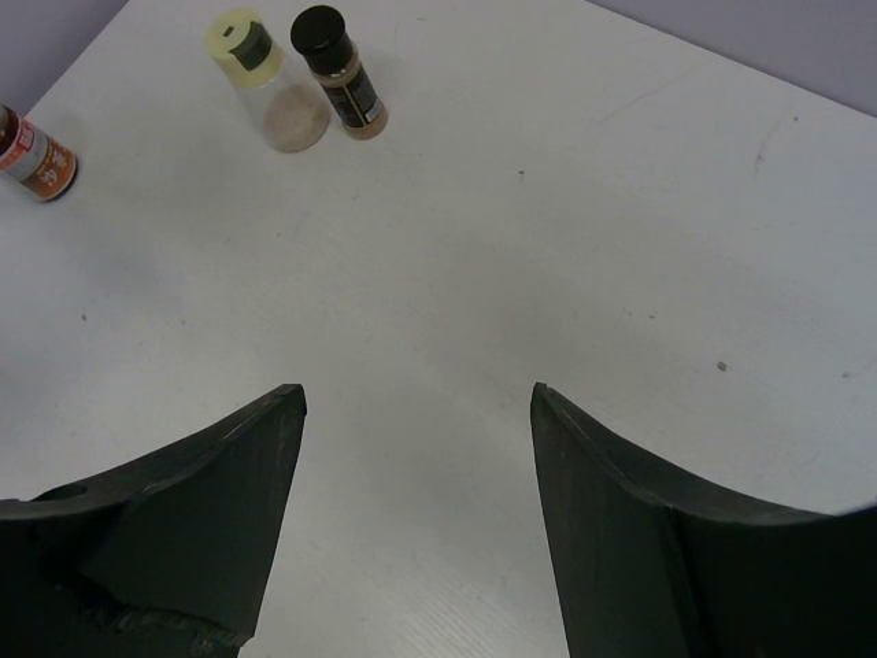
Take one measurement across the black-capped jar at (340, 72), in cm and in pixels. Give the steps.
Actual size: about 3.5 cm
Opposite edges: (319, 83), (361, 62)
Apparent size = sqrt((361 - 319)^2 + (83 - 62)^2) = 47 px
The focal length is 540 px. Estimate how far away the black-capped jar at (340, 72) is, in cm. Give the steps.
Depth = focal length * actual size / apparent size = 540 * 3.5 / 47 = 40.2 cm
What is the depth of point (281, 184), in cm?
47.8
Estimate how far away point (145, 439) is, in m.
0.437
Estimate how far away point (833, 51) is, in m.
0.368
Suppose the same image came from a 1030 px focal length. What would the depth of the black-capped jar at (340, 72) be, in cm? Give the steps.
Depth = focal length * actual size / apparent size = 1030 * 3.5 / 47 = 76.7 cm
